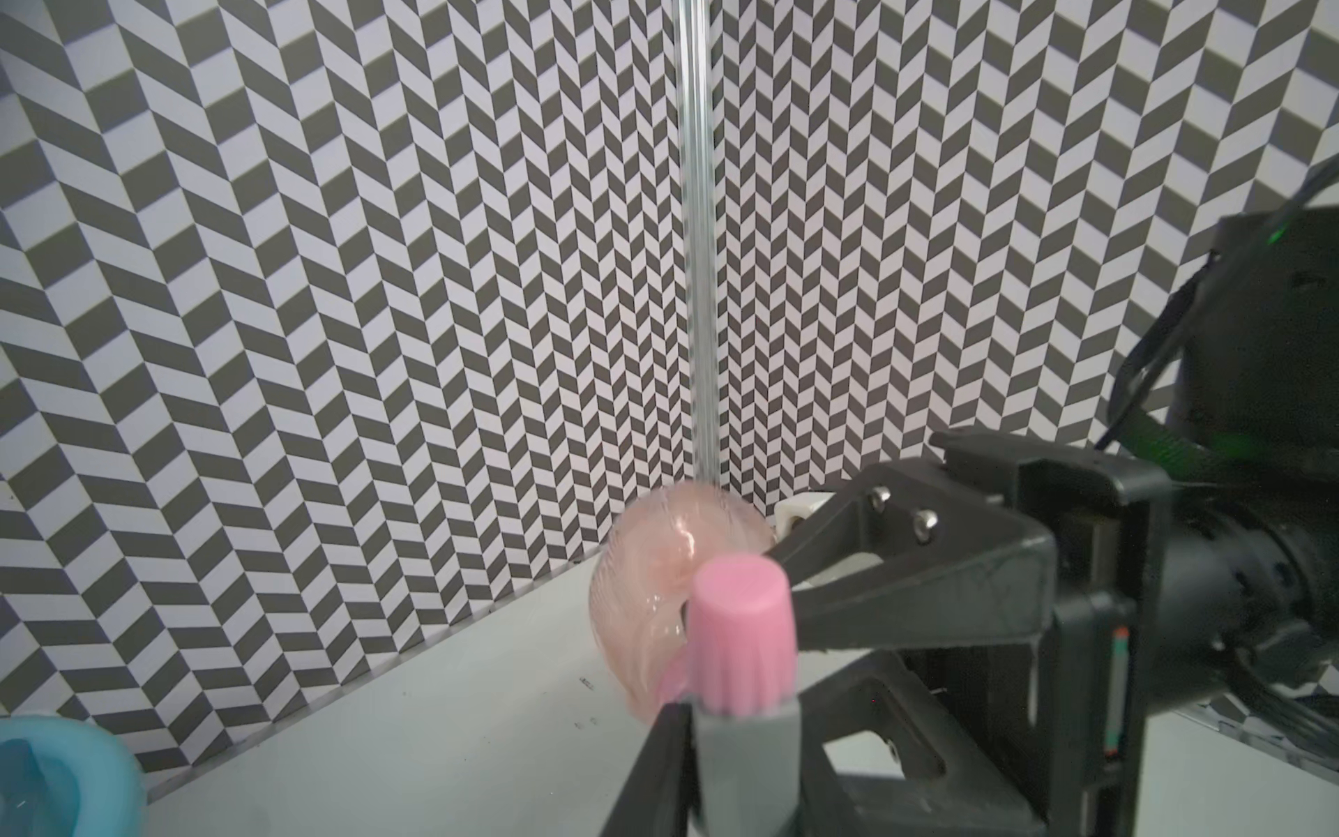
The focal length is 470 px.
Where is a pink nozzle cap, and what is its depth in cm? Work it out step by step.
Pixel: (732, 678)
Edges: (686, 637), (795, 633)
Size in the image = sqrt((795 - 686)**2 + (637 - 633)**2) = 109 px
Physical size ~ 1.6 cm
Distance from the camera = focal length * physical size / size in the image = 470 * 1.6 / 109 = 6.9 cm
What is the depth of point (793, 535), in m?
0.138
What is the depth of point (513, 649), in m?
0.464
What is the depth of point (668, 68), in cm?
59.2
